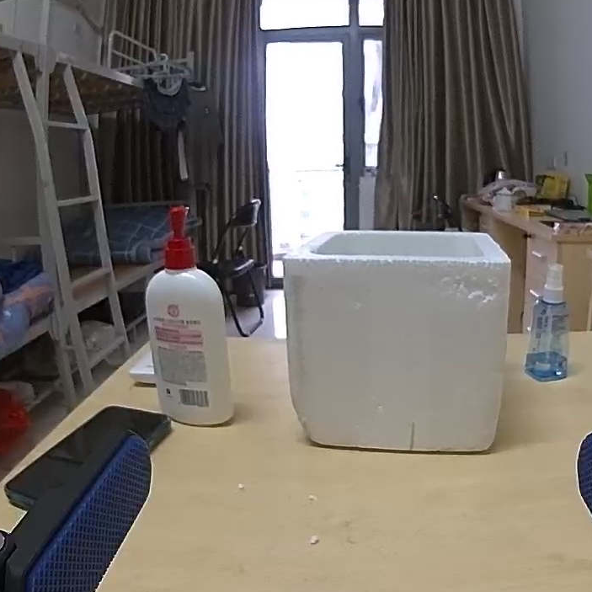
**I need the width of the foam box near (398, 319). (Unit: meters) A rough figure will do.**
That'd be about 0.17 m.

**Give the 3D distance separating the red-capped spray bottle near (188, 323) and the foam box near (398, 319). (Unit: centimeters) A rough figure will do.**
I'd say 18 cm.

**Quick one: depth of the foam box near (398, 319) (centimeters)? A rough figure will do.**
Close to 39 cm.

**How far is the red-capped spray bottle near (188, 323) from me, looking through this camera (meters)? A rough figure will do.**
0.44 m from the camera.

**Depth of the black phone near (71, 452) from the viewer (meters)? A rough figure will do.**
Close to 0.37 m.

